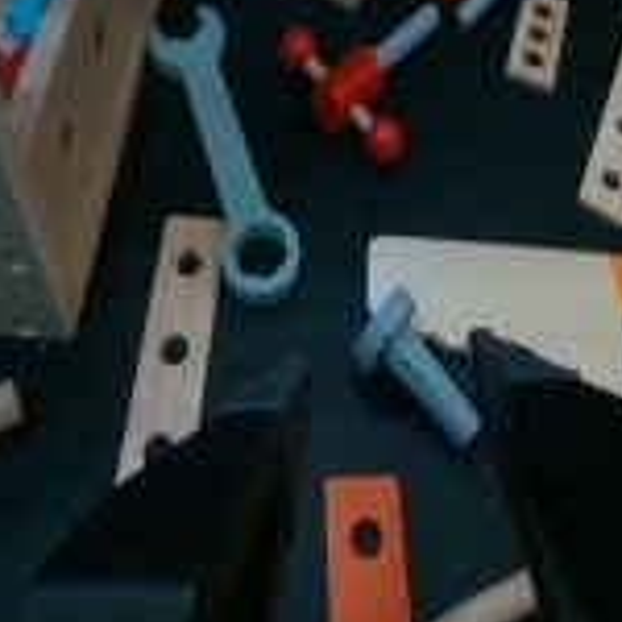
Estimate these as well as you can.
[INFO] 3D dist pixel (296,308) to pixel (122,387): 0.076m.
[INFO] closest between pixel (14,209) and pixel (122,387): Pixel (14,209).
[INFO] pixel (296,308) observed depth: 0.290m.
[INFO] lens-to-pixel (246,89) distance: 0.349m.
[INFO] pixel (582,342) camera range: 0.280m.
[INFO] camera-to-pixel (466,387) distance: 0.275m.
